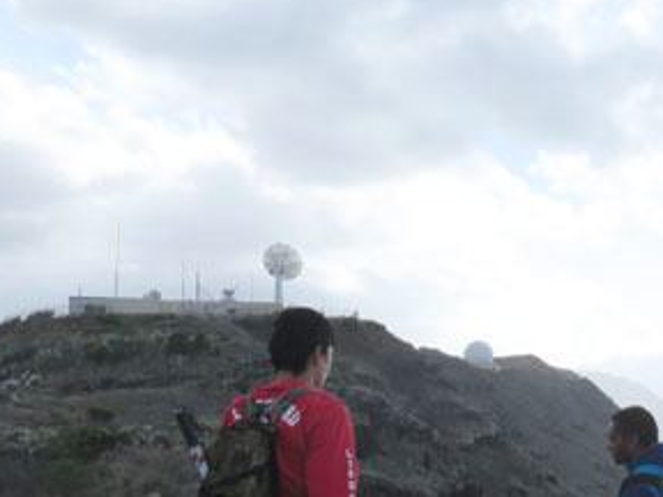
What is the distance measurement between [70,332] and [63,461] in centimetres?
1901

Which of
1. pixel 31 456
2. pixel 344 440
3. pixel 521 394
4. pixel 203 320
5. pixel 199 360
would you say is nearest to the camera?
pixel 344 440

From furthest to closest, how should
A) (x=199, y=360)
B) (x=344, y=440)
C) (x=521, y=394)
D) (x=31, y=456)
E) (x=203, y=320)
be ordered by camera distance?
1. (x=521, y=394)
2. (x=203, y=320)
3. (x=199, y=360)
4. (x=31, y=456)
5. (x=344, y=440)

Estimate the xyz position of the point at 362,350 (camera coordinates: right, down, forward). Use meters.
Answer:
(1.12, 3.70, 39.83)

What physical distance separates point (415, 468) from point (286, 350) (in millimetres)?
19975

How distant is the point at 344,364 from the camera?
3522 centimetres

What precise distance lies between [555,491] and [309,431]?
29.3 m

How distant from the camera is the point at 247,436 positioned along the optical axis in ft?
14.1

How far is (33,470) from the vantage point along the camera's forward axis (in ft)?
59.2

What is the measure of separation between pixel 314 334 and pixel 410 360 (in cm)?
3627

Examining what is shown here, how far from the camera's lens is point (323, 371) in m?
4.59

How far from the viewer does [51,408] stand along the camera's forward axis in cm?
2567

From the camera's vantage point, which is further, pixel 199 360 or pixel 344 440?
pixel 199 360

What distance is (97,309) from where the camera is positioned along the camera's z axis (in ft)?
144

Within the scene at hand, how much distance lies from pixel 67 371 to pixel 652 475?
2832 cm

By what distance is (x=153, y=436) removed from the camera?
20.5m

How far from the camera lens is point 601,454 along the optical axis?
47026mm

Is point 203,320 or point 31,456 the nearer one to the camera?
point 31,456

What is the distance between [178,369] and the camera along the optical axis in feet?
98.6

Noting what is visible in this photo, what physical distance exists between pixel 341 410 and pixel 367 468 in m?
17.4

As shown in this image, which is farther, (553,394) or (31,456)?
(553,394)

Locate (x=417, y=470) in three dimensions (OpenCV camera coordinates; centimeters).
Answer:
(185, 478, 2366)

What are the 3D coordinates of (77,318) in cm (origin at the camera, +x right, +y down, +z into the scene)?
(-873, 251, 3943)
